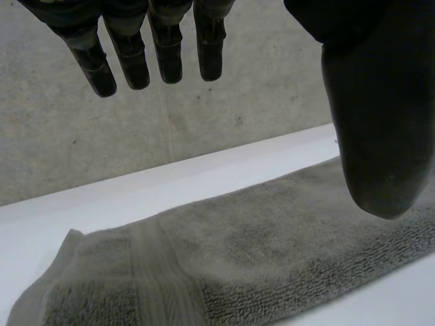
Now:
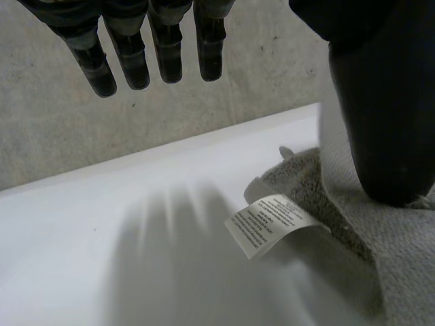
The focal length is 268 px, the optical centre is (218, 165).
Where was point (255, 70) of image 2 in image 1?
[192, 116]
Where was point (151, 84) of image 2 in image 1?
[94, 123]
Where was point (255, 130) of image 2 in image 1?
[192, 171]
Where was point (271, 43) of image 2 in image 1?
[206, 94]
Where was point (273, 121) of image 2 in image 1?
[207, 162]
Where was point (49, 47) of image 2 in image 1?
out of view
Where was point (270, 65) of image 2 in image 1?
[205, 112]
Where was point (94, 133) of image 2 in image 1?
[30, 168]
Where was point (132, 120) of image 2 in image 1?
[72, 156]
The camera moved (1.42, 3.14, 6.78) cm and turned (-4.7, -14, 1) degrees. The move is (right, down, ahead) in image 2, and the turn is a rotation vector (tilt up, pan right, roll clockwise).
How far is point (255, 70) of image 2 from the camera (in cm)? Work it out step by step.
Same point in image 1: (192, 116)
Lens distortion: small
Without the rotation = (192, 116) rotated by (4.7, 14, -1) degrees = (257, 92)
Parallax in y = 92 − 70 = 22 px
Pixels from centre = 92 − 165 = -73 px
Depth = (focal length × move down − pixels from centre × move ahead) / parallax = (268 × 3.14 − (-73) × 6.78) / 22 = (841.52 − (-494.94)) / 22 = 1336.46 / 22 = 60.7 cm
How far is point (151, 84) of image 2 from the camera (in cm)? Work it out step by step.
Same point in image 1: (94, 123)
Lens distortion: small
Without the rotation = (94, 123) rotated by (4.7, 14, -1) degrees = (165, 106)
Parallax in y = 106 − 84 = 22 px
Pixels from centre = 106 − 165 = -59 px
Depth = (focal length × move down − pixels from centre × move ahead) / parallax = (268 × 3.14 − (-59) × 6.78) / 22 = (841.52 − (-400.02)) / 22 = 1241.54 / 22 = 56.4 cm
